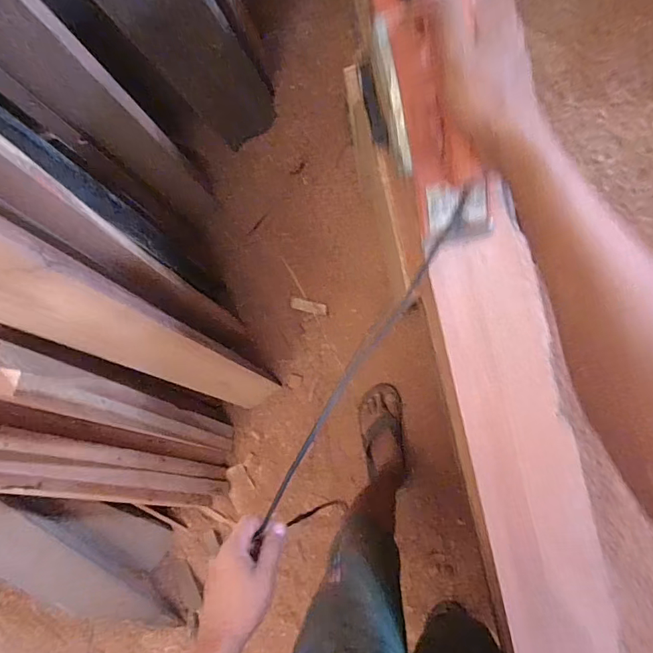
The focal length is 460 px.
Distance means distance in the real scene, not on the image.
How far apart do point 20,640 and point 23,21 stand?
5.828 ft

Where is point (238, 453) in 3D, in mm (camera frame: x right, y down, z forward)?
(-236, 340, 1219)

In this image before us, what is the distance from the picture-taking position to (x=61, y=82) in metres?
0.732

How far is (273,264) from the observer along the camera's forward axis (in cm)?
118.9

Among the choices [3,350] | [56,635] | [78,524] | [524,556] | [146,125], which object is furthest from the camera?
[56,635]

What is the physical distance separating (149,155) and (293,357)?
584 millimetres

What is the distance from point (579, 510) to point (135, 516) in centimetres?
107.2

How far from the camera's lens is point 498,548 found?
463 mm

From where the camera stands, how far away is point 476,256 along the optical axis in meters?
0.473

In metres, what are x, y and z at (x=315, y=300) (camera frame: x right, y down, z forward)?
(-0.028, -0.068, 1.195)

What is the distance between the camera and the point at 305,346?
47.81 inches

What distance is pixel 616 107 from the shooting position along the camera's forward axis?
0.659 m

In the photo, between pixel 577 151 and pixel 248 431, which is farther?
pixel 248 431

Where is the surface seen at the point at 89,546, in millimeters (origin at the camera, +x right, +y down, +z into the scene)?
(-579, 536, 1111)

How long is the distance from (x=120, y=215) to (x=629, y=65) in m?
0.841

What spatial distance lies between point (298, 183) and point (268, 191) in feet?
0.310

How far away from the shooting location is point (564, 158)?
0.299m

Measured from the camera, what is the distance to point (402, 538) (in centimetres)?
126.6

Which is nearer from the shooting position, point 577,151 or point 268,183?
point 577,151

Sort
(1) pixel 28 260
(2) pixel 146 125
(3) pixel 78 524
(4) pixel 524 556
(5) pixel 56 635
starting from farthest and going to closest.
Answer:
(5) pixel 56 635
(3) pixel 78 524
(2) pixel 146 125
(1) pixel 28 260
(4) pixel 524 556

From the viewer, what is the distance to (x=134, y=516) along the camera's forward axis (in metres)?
1.171

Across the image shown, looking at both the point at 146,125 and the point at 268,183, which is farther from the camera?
the point at 268,183

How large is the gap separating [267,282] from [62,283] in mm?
631
